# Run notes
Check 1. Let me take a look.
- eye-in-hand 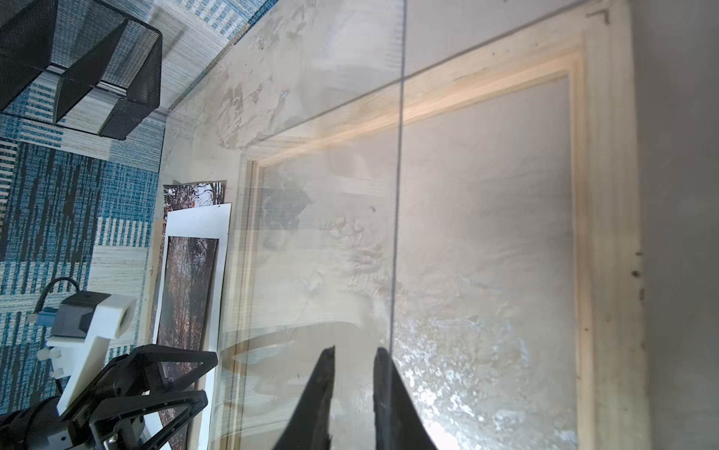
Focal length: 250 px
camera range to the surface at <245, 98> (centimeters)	38.4
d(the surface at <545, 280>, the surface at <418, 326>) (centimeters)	7.9
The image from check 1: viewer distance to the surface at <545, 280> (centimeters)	12.9
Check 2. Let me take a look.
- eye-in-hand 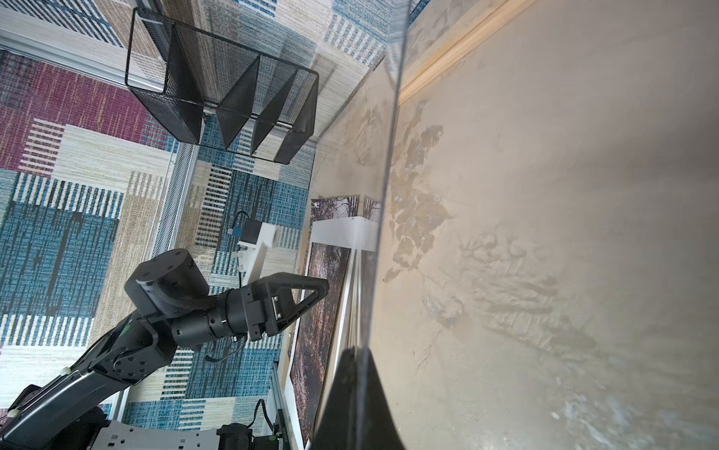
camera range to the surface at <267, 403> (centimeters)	82.2
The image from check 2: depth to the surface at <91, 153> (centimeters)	69.6
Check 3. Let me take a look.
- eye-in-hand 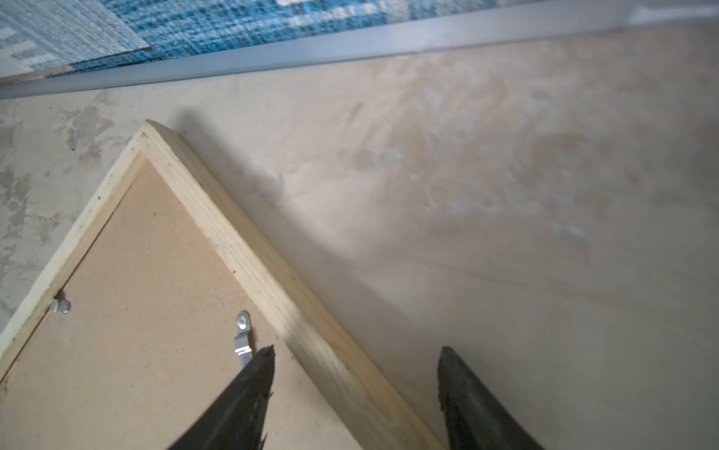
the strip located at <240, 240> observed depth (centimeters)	12.1
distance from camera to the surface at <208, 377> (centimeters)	13.3
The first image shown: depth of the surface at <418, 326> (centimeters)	17.1
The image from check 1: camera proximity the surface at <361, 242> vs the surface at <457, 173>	surface at <457, 173>
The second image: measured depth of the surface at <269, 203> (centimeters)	87.7
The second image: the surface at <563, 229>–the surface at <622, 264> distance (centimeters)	3.0
